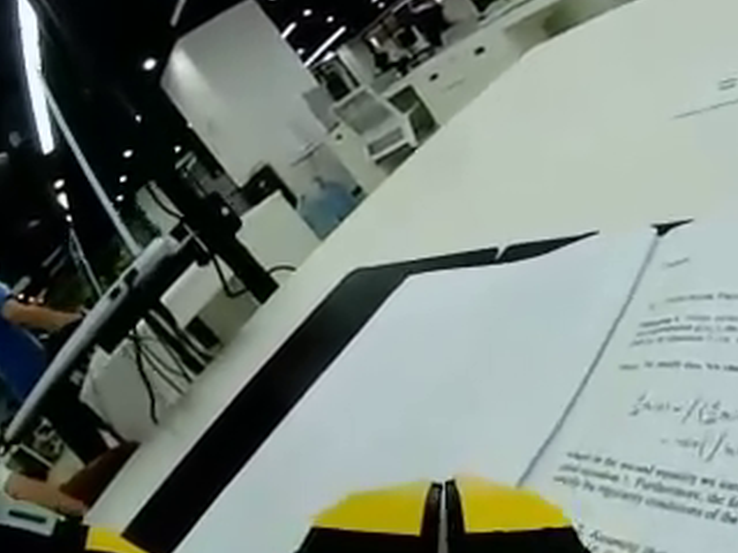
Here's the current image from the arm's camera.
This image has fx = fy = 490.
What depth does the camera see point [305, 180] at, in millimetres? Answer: 4260
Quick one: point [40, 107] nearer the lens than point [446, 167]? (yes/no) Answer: No.
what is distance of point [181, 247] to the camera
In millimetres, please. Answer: 484
